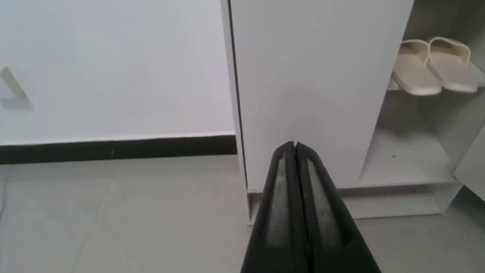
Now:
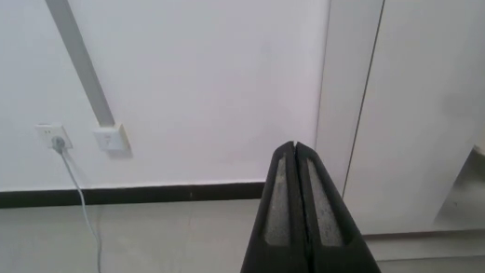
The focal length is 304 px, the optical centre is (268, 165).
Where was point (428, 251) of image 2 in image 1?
[365, 210]
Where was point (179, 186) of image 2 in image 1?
[93, 142]
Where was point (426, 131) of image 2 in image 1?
[322, 56]
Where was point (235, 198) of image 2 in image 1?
[159, 156]
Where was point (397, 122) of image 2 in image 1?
[280, 42]
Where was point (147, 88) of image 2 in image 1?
[22, 20]
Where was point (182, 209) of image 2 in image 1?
[101, 168]
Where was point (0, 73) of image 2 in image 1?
out of view
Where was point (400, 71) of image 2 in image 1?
out of view
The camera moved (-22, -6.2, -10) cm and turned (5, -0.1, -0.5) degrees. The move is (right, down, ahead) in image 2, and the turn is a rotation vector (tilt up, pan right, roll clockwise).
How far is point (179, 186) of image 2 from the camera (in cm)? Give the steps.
Match in image 1: (93, 142)
Lens distortion: small
Corrected for the turn = (93, 142) rotated by (-5, 0.1, 0.5) degrees = (94, 167)
Parallax in x = 94 - 179 = -85 px
Pixels from centre = 94 - 268 = -174 px
Depth = (focal length * move right - pixels from centre * move ahead) / parallax = (304 * (-22) - (-174) * (-10)) / (-85) = (-6688 - 1740) / (-85) = -8428 / (-85) = 99.2 cm
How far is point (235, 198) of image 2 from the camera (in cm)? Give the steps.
Match in image 1: (159, 156)
Lens distortion: small
Corrected for the turn = (159, 156) rotated by (-5, 0.1, 0.5) degrees = (159, 182)
Parallax in x = 159 - 235 = -76 px
Pixels from centre = 159 - 268 = -109 px
Depth = (focal length * move right - pixels from centre * move ahead) / parallax = (304 * (-22) - (-109) * (-10)) / (-76) = (-6688 - 1090) / (-76) = -7778 / (-76) = 102.3 cm
